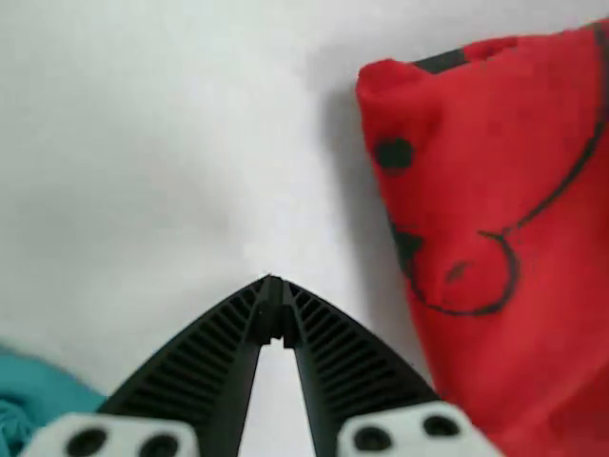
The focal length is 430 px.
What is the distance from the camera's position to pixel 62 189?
0.15m

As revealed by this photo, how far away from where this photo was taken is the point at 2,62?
0.437 ft

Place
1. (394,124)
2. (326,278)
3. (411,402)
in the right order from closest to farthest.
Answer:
(411,402), (394,124), (326,278)

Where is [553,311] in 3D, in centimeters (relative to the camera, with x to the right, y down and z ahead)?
(9.3, 3.1, 16.1)

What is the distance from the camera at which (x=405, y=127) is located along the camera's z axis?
0.423ft

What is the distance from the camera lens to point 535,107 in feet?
0.44

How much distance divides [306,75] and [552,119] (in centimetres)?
7.9

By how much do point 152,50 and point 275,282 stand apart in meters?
0.08

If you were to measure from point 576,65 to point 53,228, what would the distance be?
0.18 meters

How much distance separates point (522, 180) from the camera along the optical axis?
0.14 m

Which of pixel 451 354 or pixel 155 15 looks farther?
pixel 451 354

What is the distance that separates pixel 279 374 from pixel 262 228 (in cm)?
6.3

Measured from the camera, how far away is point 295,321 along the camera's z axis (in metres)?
0.11

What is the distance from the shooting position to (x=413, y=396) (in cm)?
8.4

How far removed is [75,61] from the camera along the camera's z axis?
0.13 m

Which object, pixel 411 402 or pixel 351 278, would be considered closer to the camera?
pixel 411 402

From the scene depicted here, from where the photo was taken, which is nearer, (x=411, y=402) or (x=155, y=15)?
(x=411, y=402)

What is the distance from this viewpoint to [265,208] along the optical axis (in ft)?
0.49

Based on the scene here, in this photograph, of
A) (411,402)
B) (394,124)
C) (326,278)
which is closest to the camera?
(411,402)

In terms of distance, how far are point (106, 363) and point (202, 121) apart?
0.342 ft

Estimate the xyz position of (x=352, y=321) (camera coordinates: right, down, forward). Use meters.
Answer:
(0.012, 0.023, 0.105)

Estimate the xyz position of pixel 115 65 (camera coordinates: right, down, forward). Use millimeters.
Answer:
(-58, -51, 134)

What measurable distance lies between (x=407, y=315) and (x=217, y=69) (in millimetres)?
110
